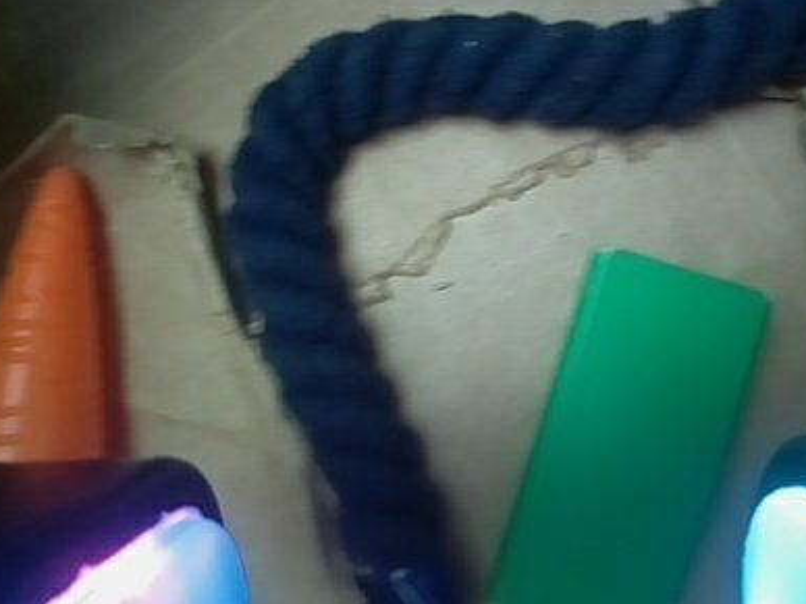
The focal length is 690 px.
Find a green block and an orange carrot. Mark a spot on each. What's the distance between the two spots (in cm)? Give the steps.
Green block: pixel (609, 519), depth: about 10.8 cm
Orange carrot: pixel (36, 405), depth: about 12.1 cm
Difference across the image: about 10.2 cm
Depth difference = 12.1 - 10.8 = 1.3 cm
Total distance = sqrt(difference across the image^2 + depth difference^2) = sqrt(10.2^2 + 1.3^2) = 10.3 cm
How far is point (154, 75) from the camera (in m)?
0.140
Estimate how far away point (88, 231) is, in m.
0.130
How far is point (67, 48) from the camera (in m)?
0.138
